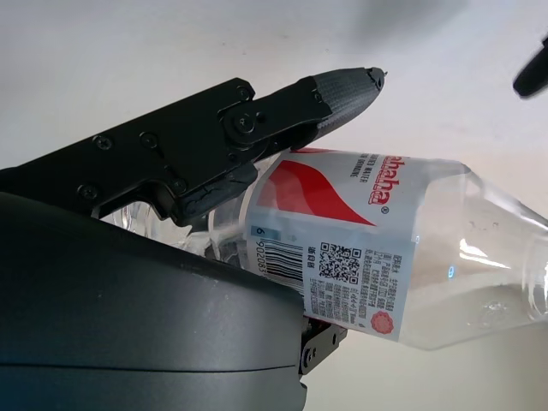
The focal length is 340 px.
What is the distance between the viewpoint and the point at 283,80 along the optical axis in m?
0.265

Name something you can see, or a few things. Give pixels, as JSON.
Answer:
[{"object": "bottle", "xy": [385, 257]}]
